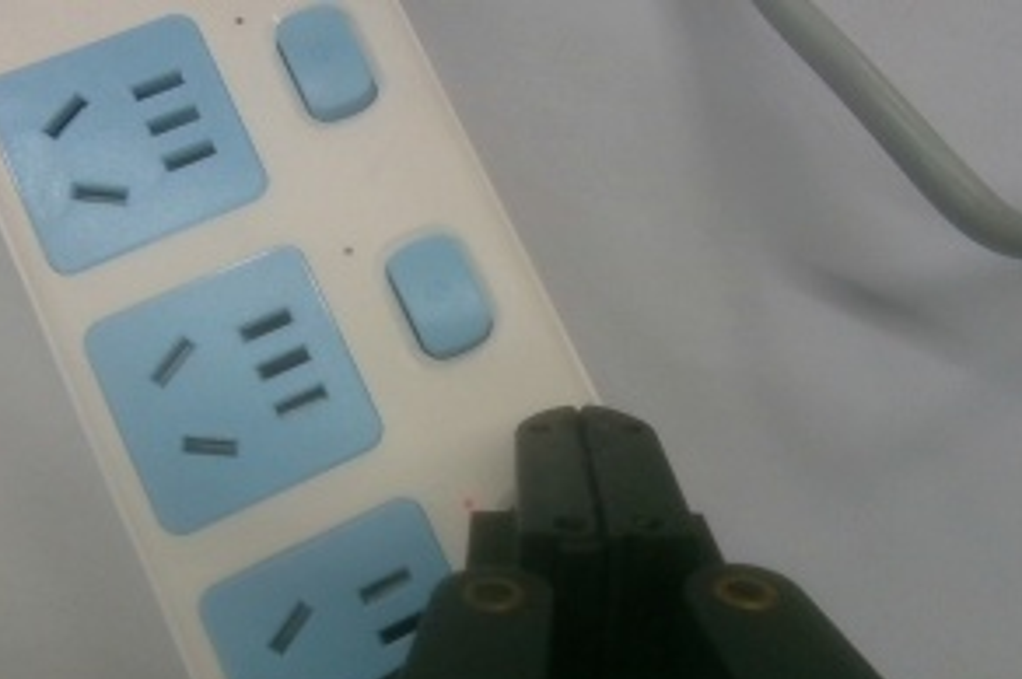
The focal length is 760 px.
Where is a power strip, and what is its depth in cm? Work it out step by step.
Location: (306, 337)
Endpoints: (71, 390), (498, 204)
Size in the image = √((498 − 71)² + (390 − 204)²) = 466 px
True size ≈ 6.9 cm
Distance = focal length × true size / size in the image = 760 × 6.9 / 466 = 11.3 cm
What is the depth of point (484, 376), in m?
0.114
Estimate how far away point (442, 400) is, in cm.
11.3
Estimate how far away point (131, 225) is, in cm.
11.3
